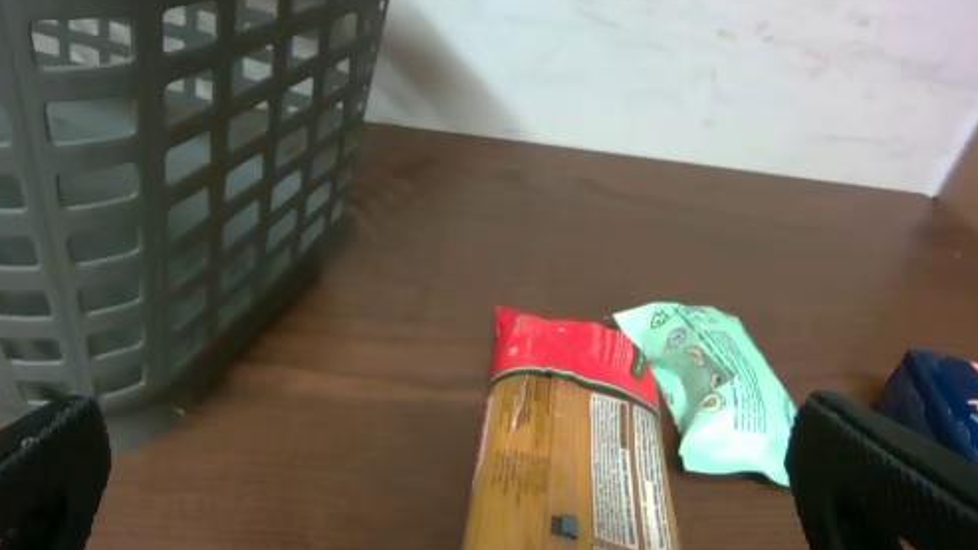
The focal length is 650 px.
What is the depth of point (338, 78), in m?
0.308
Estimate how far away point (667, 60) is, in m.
0.597
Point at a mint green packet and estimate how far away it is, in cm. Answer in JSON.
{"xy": [731, 406], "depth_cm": 30.5}
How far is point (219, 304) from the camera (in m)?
0.283
